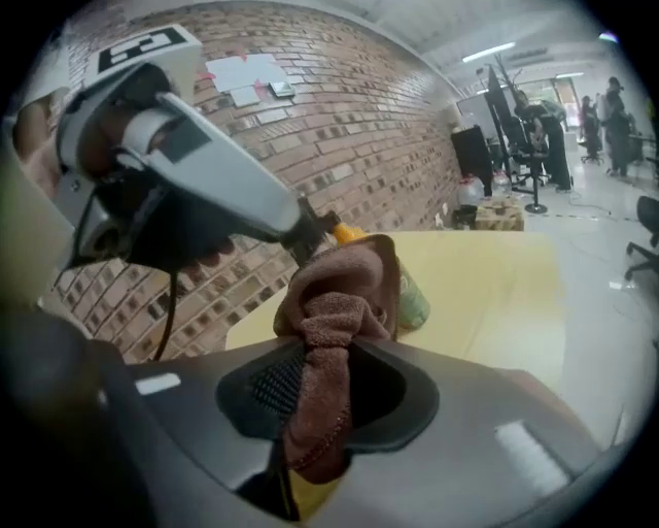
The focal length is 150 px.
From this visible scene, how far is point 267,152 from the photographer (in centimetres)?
44.4

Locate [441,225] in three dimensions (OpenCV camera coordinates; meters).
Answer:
(0.943, -0.277, 1.138)

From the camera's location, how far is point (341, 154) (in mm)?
594

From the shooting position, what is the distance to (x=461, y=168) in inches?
58.55

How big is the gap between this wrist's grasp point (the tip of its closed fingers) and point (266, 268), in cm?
43.1

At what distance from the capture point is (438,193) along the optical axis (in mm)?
1115

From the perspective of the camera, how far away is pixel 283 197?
0.230 ft

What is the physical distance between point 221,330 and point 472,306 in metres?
0.625

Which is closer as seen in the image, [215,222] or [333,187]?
[215,222]

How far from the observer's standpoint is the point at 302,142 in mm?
502

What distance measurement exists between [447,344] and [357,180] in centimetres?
67.8

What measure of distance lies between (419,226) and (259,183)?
112.0 centimetres

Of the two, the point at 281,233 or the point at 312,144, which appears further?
the point at 312,144

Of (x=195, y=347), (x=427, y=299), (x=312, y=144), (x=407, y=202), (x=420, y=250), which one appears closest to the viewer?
(x=427, y=299)

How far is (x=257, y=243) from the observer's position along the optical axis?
0.467m

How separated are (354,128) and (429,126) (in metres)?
1.132

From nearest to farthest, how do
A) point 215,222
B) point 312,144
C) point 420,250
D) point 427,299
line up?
point 215,222
point 427,299
point 420,250
point 312,144

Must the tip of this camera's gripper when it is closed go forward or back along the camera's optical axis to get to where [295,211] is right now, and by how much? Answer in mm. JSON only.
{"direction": "back", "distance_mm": 30}

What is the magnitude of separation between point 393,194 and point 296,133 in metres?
0.581

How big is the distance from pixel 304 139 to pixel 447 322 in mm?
680

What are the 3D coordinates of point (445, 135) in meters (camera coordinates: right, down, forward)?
(1.356, -1.437, 1.285)

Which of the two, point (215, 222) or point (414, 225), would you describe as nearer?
point (215, 222)

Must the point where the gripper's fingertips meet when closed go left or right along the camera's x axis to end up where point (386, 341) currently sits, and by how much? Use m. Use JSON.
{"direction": "right", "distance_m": 0.043}

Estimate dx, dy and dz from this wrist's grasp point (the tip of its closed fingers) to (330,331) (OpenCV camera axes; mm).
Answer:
(7, -6, -12)

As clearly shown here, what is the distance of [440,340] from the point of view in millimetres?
152

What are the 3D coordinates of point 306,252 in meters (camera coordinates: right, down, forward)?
(-0.015, -0.004, 0.098)

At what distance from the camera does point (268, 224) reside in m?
0.069
